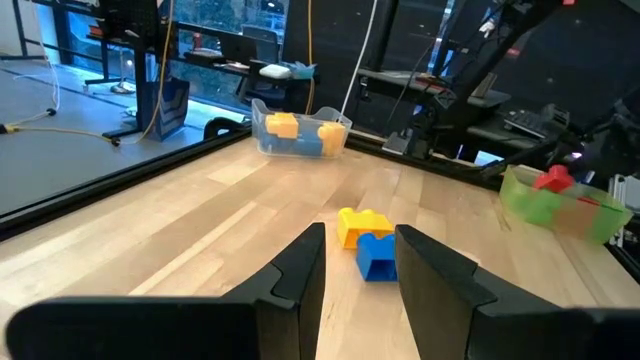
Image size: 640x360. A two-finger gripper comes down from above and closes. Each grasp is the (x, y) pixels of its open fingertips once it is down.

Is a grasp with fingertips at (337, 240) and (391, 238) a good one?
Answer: Yes

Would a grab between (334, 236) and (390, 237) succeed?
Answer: Yes

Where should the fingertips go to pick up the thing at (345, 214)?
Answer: [[334, 243], [396, 242]]

